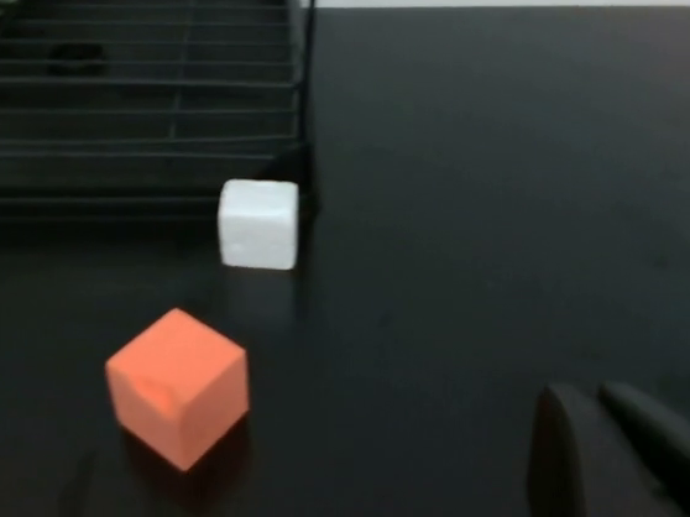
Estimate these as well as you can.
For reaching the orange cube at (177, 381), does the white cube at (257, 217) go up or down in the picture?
Down
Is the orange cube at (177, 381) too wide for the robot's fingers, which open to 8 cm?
Nope
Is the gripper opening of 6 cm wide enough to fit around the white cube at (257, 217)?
Yep
